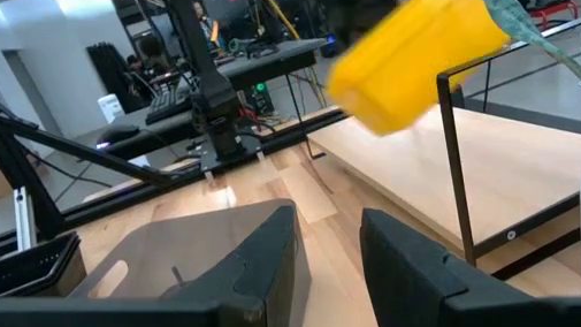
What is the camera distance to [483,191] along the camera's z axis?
13.22 inches

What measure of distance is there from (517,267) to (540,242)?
30mm

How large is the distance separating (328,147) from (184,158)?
415 mm

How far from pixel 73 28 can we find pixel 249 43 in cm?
382.3

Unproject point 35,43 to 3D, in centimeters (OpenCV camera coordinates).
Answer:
(-287.7, -135.5, 418.0)

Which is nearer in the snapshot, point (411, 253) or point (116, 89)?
point (411, 253)

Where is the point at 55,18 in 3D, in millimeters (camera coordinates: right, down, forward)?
(-2625, -1615, 4140)

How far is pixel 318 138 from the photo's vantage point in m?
0.615

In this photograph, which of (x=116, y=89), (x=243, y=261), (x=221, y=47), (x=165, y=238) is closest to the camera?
(x=243, y=261)

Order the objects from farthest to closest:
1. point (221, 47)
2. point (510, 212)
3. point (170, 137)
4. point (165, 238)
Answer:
point (221, 47)
point (170, 137)
point (165, 238)
point (510, 212)

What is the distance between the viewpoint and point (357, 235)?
0.418 meters

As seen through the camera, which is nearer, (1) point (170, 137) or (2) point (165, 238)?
(2) point (165, 238)

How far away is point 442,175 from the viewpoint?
393 millimetres

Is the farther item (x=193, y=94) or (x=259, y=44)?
(x=259, y=44)

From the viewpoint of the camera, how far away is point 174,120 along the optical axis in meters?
1.043

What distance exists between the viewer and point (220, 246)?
0.478 meters

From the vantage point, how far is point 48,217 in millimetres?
695

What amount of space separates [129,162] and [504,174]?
0.629m

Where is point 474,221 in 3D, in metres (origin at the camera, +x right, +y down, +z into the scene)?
(0.148, 0.047, 0.298)

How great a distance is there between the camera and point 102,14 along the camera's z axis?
13.675ft

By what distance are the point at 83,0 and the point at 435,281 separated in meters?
5.025

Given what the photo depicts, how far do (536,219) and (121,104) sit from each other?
11.341 ft

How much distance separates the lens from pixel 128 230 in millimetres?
617
